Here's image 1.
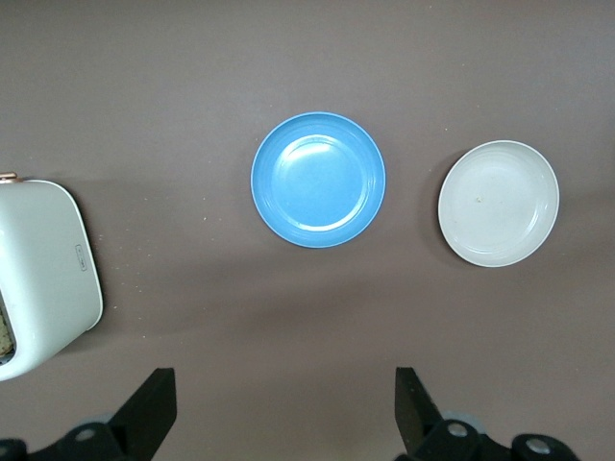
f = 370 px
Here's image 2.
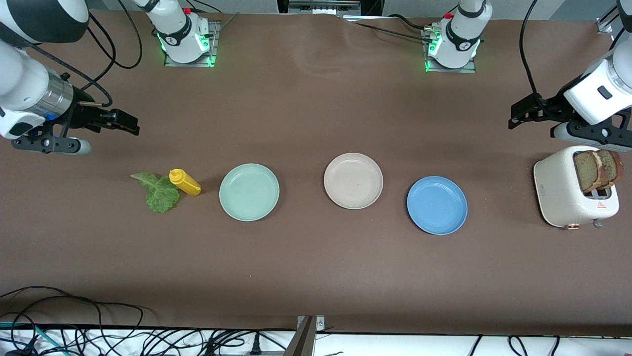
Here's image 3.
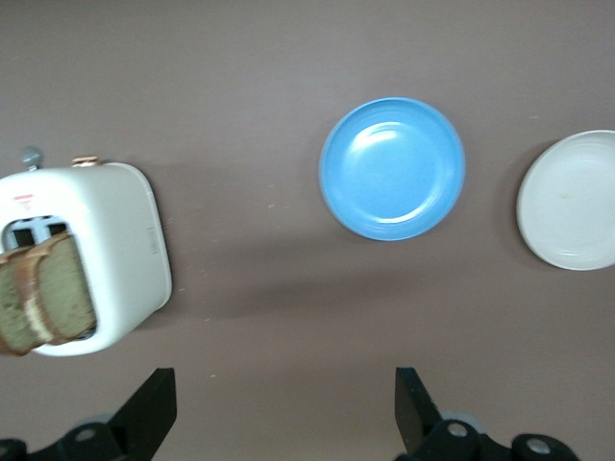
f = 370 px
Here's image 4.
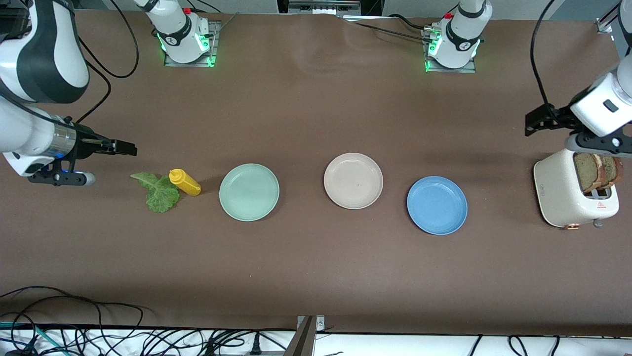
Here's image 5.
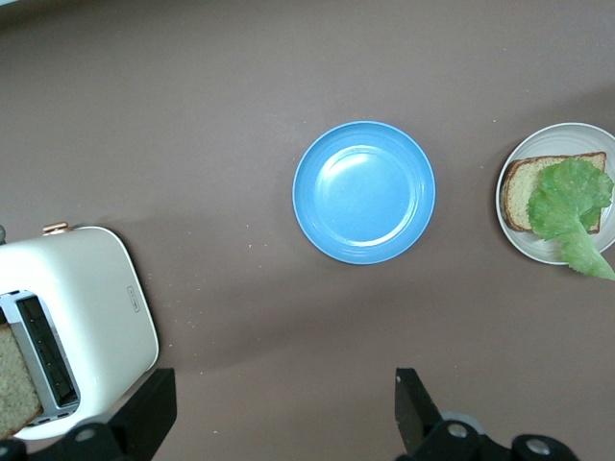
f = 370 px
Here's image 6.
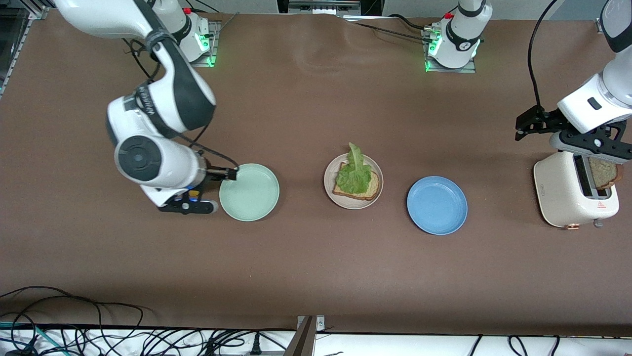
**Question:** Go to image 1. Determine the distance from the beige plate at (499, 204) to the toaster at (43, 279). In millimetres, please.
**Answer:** Between the beige plate at (499, 204) and the toaster at (43, 279), the distance is 643 mm.

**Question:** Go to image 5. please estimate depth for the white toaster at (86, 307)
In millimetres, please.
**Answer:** Along the camera's viewing axis, the white toaster at (86, 307) is 416 mm out.

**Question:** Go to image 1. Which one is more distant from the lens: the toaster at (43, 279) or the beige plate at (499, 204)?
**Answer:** Out of the toaster at (43, 279) and the beige plate at (499, 204), the one further from the camera is the beige plate.

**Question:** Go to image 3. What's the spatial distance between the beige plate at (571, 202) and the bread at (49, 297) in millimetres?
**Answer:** From the beige plate at (571, 202) to the bread at (49, 297) it is 673 mm.

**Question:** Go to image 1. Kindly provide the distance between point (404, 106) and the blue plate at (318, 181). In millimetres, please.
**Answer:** distance from point (404, 106) to the blue plate at (318, 181) is roughly 173 mm

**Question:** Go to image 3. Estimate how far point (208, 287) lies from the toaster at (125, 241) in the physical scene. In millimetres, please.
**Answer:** The real-world distance between the toaster at (125, 241) and point (208, 287) is approximately 162 mm.

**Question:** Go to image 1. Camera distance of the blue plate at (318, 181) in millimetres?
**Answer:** The blue plate at (318, 181) sits 562 mm from the camera.

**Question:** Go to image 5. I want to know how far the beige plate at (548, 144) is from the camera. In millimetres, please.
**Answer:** From where the picture was taken, the beige plate at (548, 144) is about 525 mm away.

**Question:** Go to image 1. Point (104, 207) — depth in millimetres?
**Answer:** The image puts point (104, 207) at a depth of 549 mm.

